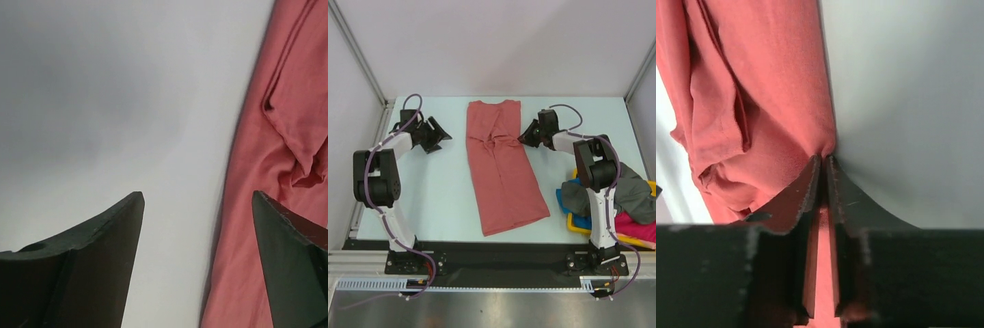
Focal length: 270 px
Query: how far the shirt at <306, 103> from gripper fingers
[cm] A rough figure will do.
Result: approx 19 centimeters
